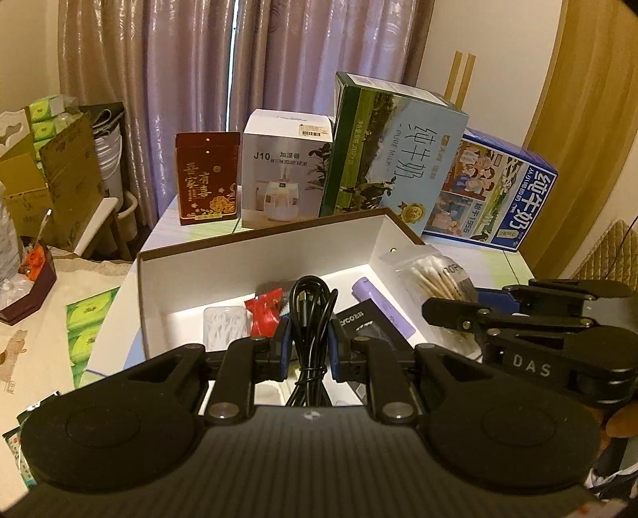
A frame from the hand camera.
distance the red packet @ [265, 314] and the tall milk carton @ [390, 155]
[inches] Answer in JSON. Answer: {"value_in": 11.6}
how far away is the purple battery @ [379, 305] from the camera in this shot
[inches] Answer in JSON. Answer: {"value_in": 15.8}
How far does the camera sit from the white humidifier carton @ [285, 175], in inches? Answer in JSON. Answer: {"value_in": 17.7}
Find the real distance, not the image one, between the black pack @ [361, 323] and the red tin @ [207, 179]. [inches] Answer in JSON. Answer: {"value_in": 12.9}
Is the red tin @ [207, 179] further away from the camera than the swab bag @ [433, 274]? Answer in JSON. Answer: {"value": true}
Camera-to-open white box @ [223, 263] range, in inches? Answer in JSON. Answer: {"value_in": 13.6}
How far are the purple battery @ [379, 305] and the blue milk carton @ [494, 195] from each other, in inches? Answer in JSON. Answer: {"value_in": 13.6}
